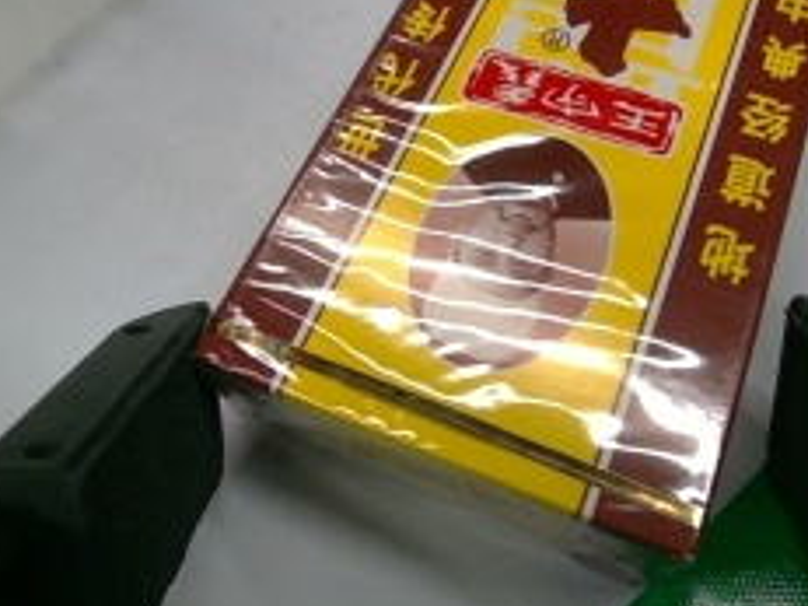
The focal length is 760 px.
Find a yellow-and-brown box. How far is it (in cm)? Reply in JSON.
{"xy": [487, 313], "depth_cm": 7.7}
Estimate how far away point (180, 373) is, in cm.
7.7
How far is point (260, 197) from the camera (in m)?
0.124
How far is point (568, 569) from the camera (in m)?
0.098
